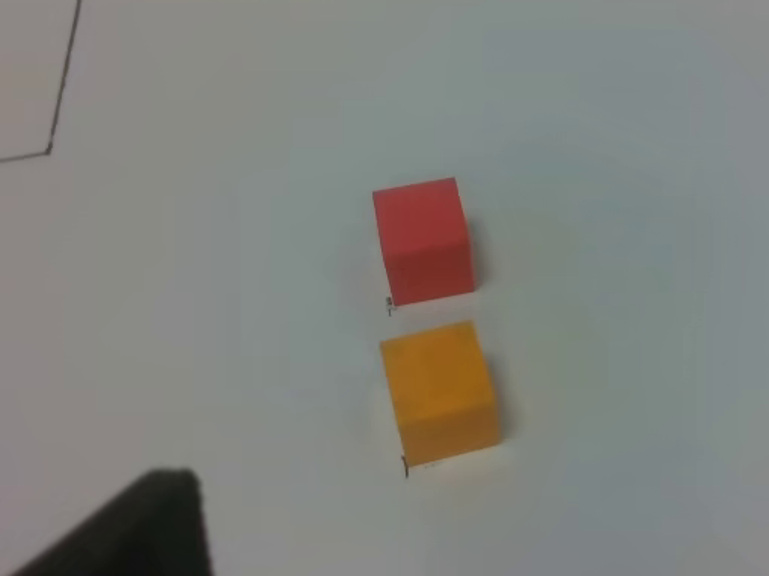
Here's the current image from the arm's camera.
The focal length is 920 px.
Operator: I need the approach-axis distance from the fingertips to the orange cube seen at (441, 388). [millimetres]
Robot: 226mm
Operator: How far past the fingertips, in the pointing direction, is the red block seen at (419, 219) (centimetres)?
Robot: 30.2cm
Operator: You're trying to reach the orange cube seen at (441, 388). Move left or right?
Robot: left
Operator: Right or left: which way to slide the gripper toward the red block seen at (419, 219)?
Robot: left
